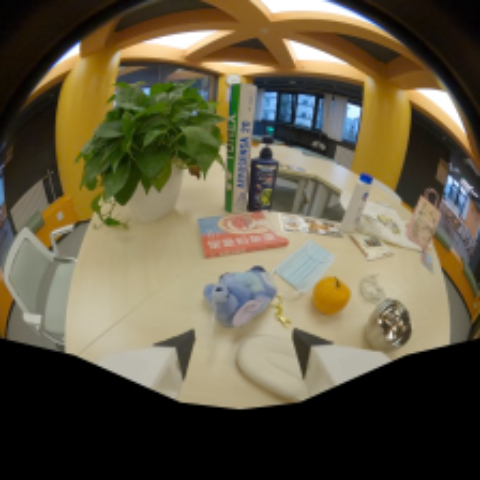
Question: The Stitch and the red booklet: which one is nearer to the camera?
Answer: The Stitch.

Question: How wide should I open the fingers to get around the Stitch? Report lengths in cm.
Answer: ~10.3 centimetres.

